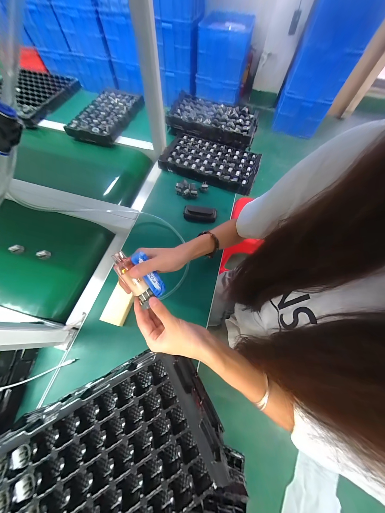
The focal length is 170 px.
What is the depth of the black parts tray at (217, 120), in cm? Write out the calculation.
Endpoints: (170, 108), (255, 131)
Real size ≈ 38.1 cm
Size in the image = √((255 − 170)² + (131 − 108)²) = 88 px
Depth = focal length × real size / size in the image = 170 × 38.1 / 88 = 73.6 cm
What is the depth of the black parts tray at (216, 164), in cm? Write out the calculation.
Endpoints: (165, 148), (256, 176)
Real size ≈ 37.7 cm
Size in the image = √((256 − 165)² + (176 − 148)²) = 95 px
Depth = focal length × real size / size in the image = 170 × 37.7 / 95 = 67.5 cm
